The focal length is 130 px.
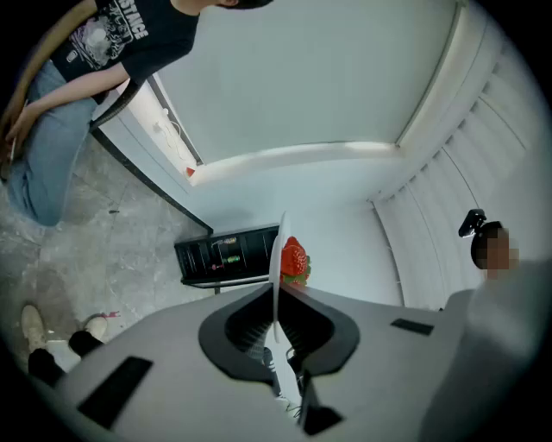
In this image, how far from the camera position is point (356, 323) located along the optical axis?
0.047 m

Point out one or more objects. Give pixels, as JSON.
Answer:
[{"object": "plate", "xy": [276, 260]}, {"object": "strawberry", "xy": [293, 260]}]

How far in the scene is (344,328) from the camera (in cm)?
4.6
